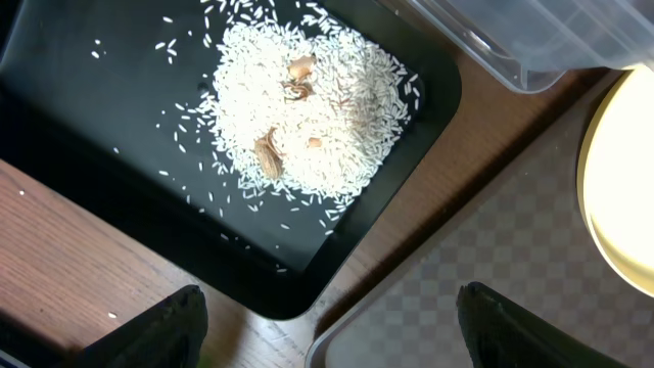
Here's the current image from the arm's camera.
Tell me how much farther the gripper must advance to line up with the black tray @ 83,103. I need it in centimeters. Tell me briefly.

Roughly 15.5 cm.

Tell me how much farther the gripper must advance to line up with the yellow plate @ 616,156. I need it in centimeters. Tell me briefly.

Roughly 12.5 cm.

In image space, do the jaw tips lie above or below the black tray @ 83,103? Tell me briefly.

In the picture, the jaw tips are below the black tray @ 83,103.

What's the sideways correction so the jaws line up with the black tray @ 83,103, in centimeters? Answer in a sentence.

That's 16.8 cm to the left.

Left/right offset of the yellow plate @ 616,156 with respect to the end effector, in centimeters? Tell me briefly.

Should be 18.3 cm to the right.

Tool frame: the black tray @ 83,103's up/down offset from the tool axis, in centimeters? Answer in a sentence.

You need 2.3 cm up.

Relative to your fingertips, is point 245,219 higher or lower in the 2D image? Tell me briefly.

In the 2D image, point 245,219 appears higher than the fingertips.

